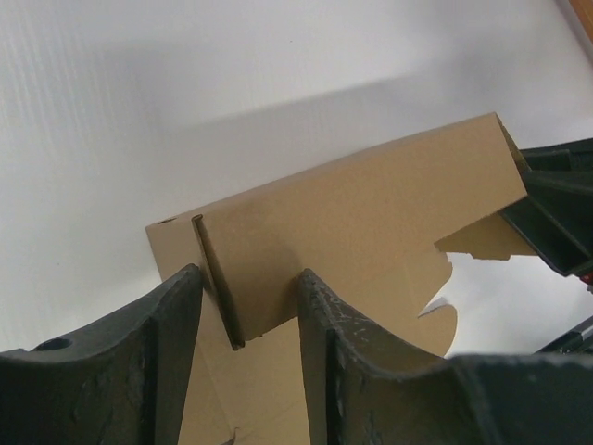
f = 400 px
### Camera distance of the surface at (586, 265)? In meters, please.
0.227 meters

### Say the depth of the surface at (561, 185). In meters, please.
0.214 meters

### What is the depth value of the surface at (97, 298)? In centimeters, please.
20.0 centimeters

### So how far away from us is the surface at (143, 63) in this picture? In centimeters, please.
20.9 centimeters

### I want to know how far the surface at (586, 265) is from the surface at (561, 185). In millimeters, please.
49 millimeters

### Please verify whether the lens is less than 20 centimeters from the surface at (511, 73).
Nope

